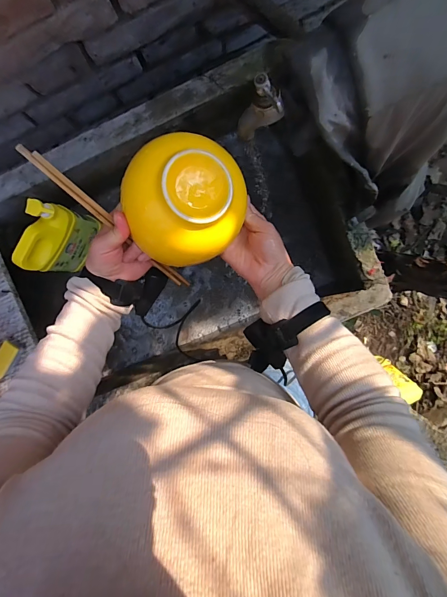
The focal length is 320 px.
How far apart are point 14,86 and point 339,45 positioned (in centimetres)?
55.6

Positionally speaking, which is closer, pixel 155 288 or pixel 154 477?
pixel 154 477

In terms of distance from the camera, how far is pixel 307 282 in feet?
1.35

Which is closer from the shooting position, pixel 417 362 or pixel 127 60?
pixel 127 60

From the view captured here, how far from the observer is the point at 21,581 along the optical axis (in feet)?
0.53

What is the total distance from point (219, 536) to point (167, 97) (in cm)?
65.7

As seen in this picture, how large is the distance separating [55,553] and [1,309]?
2.034 feet

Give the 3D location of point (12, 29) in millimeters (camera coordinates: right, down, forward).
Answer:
(-303, -386, 460)

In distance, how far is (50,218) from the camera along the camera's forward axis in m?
0.66

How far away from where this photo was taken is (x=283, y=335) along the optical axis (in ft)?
1.30

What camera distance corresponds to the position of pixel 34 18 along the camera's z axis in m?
0.46

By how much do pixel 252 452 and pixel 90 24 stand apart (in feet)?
2.14

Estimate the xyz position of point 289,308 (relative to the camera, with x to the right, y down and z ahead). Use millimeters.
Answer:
(81, 12, 394)

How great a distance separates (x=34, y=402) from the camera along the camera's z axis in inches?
13.61

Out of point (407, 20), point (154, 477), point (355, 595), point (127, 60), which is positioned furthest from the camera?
point (127, 60)

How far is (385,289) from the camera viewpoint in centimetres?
61.0

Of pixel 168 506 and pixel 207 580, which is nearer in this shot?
pixel 207 580

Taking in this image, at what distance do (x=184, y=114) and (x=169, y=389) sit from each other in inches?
21.36

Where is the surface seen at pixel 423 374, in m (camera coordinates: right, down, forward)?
(0.800, 0.303, 1.283)

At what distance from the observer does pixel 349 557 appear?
17.5 cm

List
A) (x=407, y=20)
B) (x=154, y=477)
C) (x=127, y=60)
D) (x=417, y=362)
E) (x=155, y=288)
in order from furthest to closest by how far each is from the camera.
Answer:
(x=417, y=362) > (x=127, y=60) > (x=155, y=288) > (x=407, y=20) > (x=154, y=477)

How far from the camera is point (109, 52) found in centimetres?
57.4

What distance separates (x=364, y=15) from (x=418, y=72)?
7.2 cm
